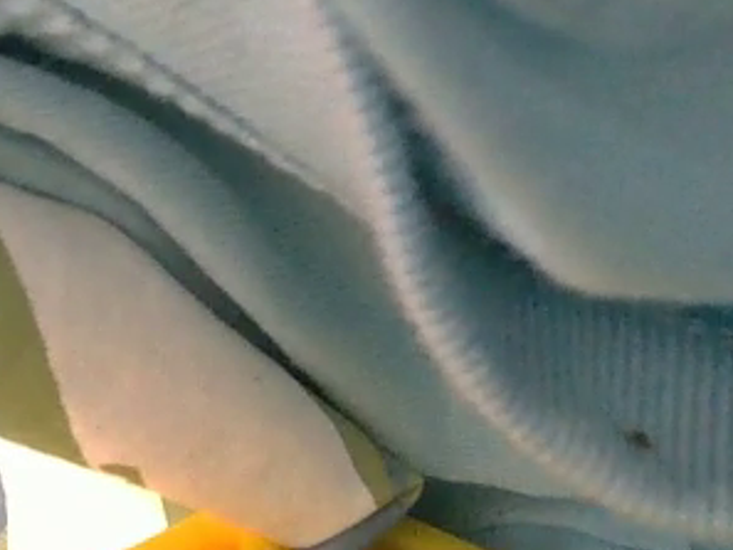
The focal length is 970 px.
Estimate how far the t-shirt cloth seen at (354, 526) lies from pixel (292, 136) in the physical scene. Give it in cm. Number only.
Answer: 3.5
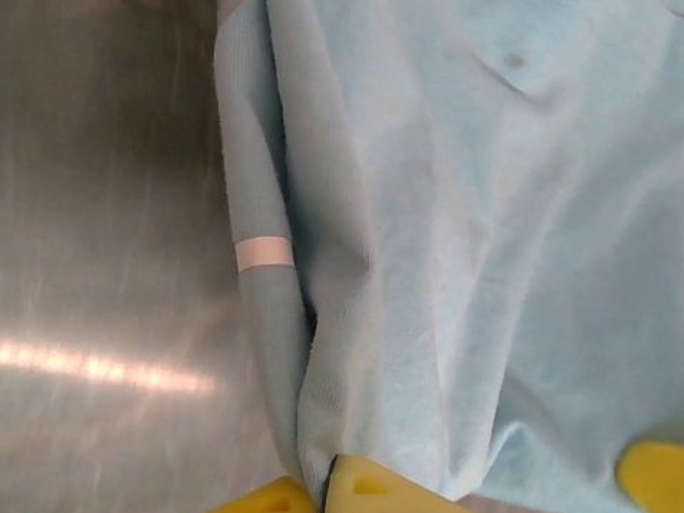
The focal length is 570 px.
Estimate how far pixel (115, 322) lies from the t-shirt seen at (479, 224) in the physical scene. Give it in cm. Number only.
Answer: 12.2
